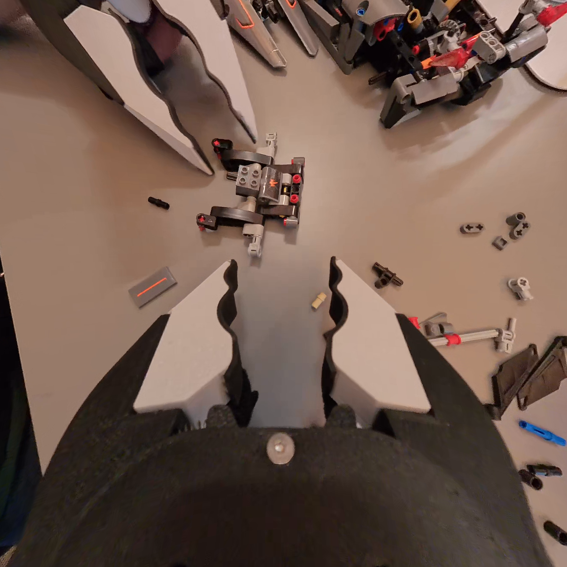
Input: depth of pixel (199, 124)
[1] 0.054 m [2] 0.028 m [3] 0.105 m [4] 0.205 m
Output: 4
Input: Of pixel (16, 156) and pixel (182, 413), which sits deeper in the scene?
[1] pixel (16, 156) [2] pixel (182, 413)
Output: 1
Input: what depth is pixel (384, 167) at
[1] 0.368 m [2] 0.192 m
Output: 2
Input: please estimate depth for pixel (343, 202)
[1] 0.188 m [2] 0.086 m
Output: 1
